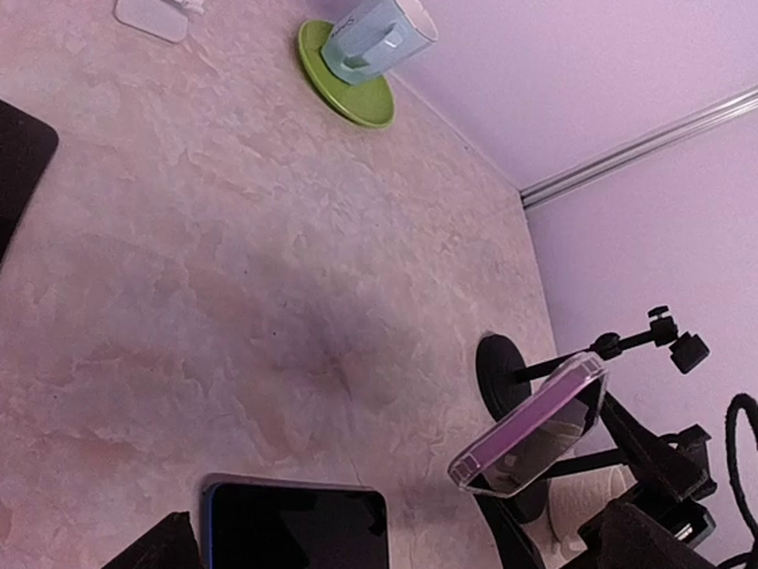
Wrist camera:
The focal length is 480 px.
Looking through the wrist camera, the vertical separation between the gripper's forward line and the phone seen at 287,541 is 15.0 centimeters down.
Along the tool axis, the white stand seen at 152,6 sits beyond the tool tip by 30.6 centimeters.
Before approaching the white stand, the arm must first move 19.3 centimeters left and 17.1 centimeters up.
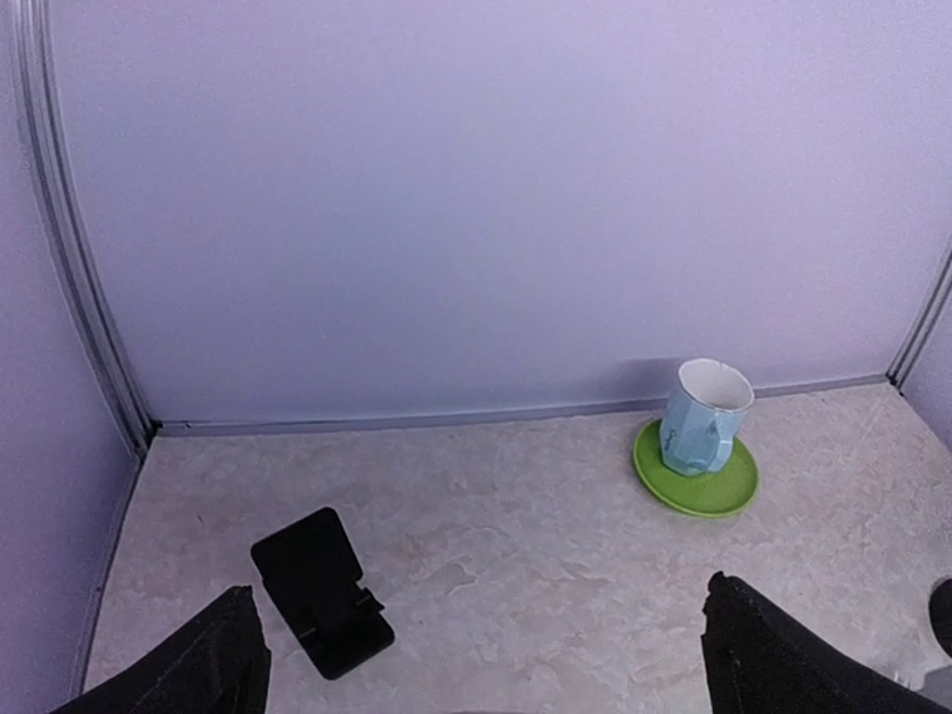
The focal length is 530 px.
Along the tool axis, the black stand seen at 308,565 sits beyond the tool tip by 17.4 centimeters.
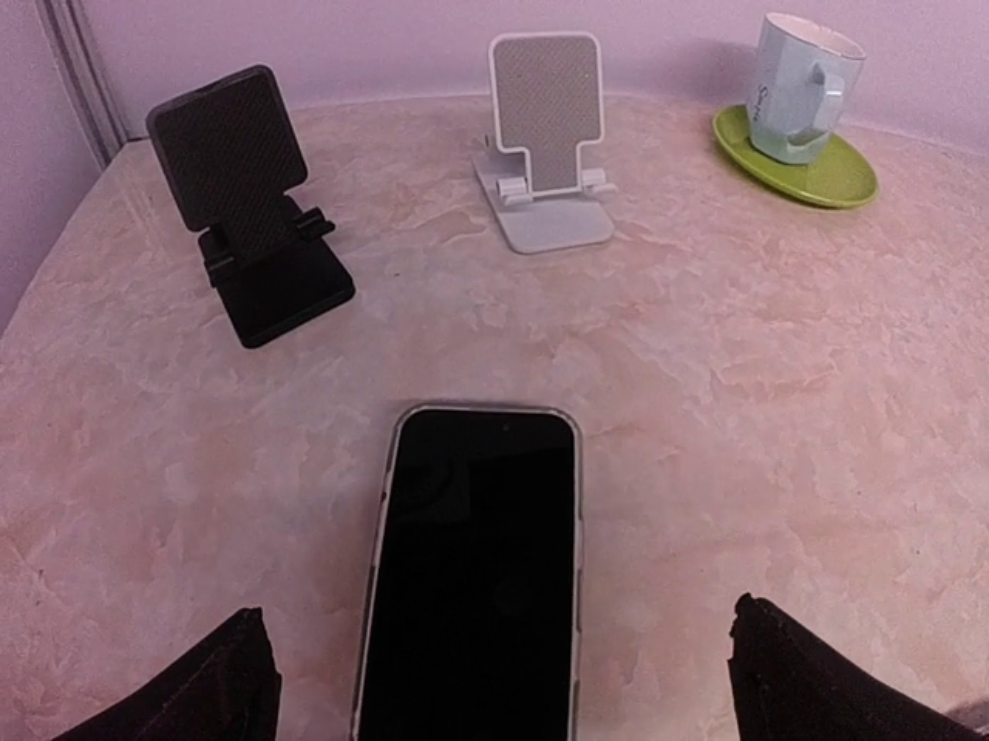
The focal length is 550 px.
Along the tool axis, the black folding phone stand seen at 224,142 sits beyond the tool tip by 19.1 centimeters.
